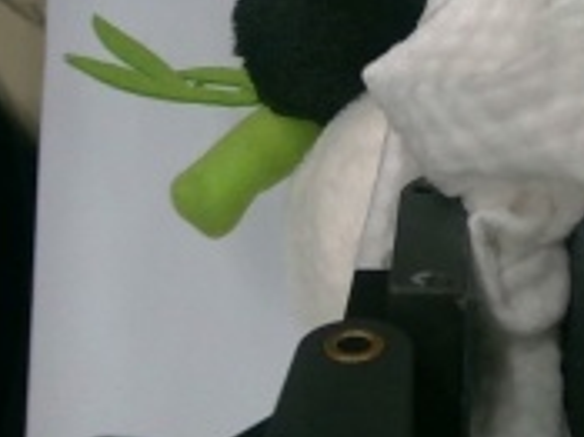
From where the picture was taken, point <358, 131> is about 4.4 inches away.
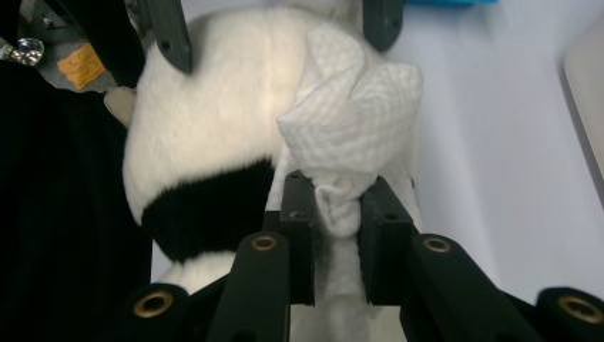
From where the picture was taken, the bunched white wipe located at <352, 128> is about 3.2 inches away.
